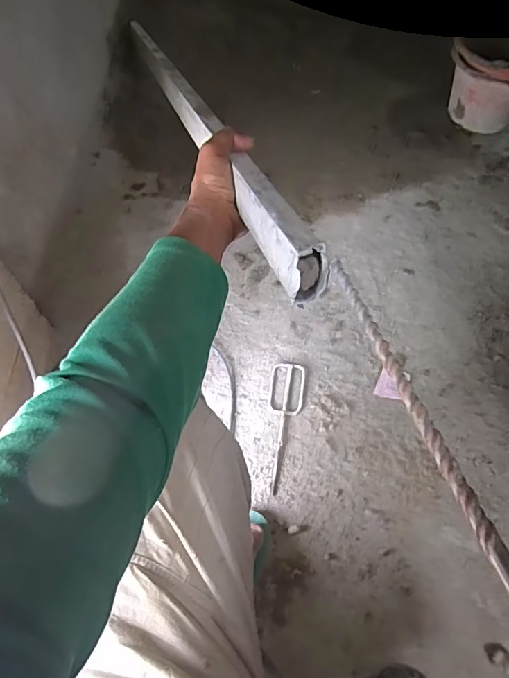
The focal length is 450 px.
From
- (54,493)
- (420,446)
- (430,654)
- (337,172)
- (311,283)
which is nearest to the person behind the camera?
(54,493)

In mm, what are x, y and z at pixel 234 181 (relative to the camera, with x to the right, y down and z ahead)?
(-22, -168, 476)

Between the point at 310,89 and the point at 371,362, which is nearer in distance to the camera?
the point at 371,362

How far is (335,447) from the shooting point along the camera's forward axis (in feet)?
2.59

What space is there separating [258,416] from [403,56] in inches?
46.96

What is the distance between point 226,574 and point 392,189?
3.177ft

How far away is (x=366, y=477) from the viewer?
2.508 ft

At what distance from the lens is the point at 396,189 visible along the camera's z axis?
1.09 metres

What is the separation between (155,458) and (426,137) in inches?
47.09

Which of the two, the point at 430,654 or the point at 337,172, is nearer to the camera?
the point at 430,654

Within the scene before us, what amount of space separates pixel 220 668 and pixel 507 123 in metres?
1.36

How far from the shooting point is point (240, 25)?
4.993 feet

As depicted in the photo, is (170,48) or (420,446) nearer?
(420,446)

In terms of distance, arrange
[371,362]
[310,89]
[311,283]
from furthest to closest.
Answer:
[310,89]
[371,362]
[311,283]

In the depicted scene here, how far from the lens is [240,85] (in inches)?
51.34

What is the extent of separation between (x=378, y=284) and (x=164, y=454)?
2.469 ft

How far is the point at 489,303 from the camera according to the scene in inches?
36.75

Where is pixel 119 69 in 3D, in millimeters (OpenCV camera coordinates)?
(-410, -820, 1362)

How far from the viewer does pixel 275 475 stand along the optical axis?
76.2 centimetres

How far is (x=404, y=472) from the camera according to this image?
0.77 m

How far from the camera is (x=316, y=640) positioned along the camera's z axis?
648 millimetres

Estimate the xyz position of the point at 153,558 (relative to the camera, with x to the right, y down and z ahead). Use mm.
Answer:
(-80, 175, 357)

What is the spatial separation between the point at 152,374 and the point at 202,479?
0.12 meters
